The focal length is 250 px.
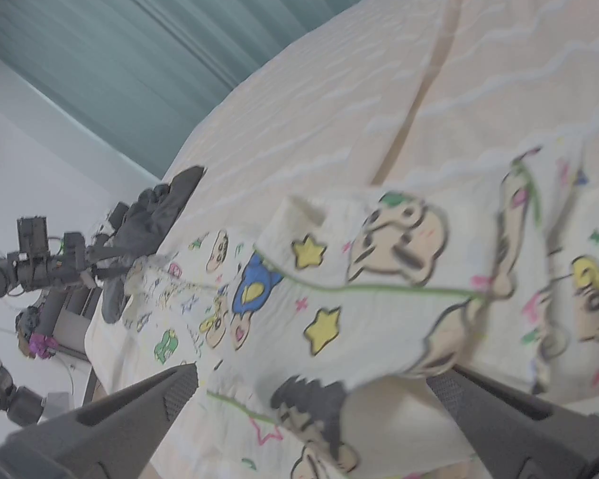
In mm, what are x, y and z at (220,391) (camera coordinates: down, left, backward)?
(101, 53, -143)

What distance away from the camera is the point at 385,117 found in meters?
0.210

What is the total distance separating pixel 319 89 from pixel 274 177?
0.208m

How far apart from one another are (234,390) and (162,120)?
7.692ft

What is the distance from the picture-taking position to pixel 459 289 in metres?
0.080

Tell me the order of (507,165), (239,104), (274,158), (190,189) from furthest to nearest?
(239,104) > (190,189) > (274,158) > (507,165)

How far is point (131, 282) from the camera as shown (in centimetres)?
40.1

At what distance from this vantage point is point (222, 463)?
0.478 ft

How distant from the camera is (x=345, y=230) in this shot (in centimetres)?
14.9

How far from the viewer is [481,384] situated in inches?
2.37

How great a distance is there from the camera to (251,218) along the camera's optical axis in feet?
0.973

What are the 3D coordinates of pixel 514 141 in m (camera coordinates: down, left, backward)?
(-0.066, -0.143, -0.124)

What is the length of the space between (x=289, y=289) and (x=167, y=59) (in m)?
2.002

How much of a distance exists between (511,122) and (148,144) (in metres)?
2.695

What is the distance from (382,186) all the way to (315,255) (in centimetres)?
8.3

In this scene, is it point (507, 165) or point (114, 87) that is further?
point (114, 87)

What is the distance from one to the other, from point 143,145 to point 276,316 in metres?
2.703

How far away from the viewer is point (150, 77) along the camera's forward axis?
1.492 metres

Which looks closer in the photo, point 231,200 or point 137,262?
point 231,200

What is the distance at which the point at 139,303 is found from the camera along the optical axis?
0.402 m

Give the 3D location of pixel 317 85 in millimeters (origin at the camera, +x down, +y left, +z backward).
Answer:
(-283, -31, -408)

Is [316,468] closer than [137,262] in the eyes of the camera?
Yes

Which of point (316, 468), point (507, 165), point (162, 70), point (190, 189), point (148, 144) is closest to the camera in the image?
point (316, 468)
